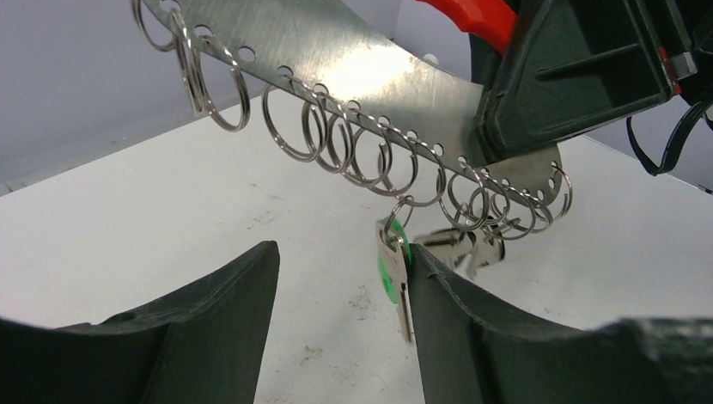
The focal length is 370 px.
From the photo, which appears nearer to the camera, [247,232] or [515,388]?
[515,388]

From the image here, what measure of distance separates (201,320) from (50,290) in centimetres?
34.2

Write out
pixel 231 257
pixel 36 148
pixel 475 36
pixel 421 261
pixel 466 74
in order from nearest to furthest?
pixel 421 261
pixel 475 36
pixel 231 257
pixel 36 148
pixel 466 74

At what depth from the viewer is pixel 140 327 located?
6.3 centimetres

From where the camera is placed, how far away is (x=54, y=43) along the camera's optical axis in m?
0.390

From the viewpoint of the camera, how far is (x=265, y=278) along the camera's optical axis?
0.417 ft

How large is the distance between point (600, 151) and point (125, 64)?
2.328 feet

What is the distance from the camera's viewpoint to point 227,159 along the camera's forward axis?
476mm

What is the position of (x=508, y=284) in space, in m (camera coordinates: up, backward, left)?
(-0.087, -0.389, -0.160)

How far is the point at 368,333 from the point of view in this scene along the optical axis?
0.330 metres

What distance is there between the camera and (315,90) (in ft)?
0.317

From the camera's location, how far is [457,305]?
0.082 meters

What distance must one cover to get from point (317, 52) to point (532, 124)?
0.074 m

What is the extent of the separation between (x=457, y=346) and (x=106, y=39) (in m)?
0.514

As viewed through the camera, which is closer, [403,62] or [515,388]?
[515,388]

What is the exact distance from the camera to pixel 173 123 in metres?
0.533

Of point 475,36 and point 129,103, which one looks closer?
point 475,36

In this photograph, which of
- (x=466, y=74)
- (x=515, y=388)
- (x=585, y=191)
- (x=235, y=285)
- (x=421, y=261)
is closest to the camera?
(x=515, y=388)

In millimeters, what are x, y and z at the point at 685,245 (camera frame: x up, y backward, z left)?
(-56, -471, -422)

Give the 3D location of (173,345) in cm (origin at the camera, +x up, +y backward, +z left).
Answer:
(-2.5, -6.5, 3.2)

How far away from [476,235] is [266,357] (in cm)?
22.5

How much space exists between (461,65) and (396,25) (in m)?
0.189

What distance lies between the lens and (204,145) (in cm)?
48.9
